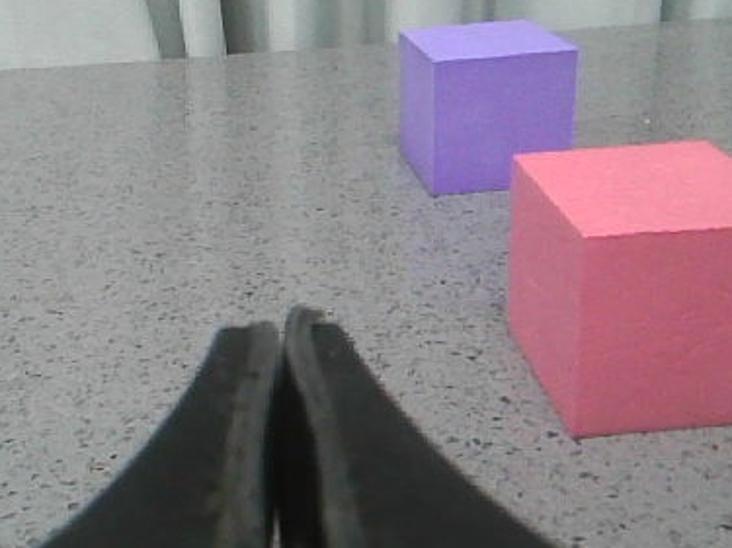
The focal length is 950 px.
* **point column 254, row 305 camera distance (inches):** 13
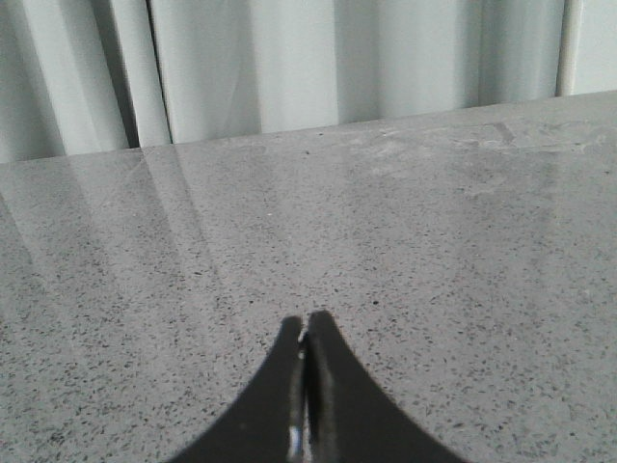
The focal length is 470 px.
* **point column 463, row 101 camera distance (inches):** 26
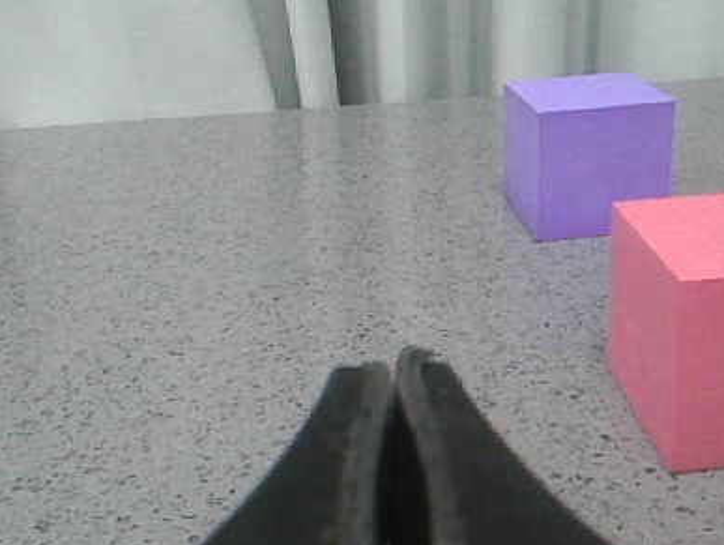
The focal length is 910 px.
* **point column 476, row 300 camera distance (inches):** 14
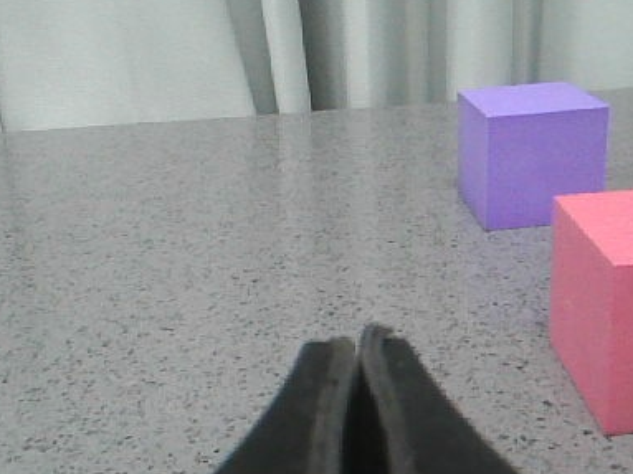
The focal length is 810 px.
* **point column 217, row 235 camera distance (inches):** 17
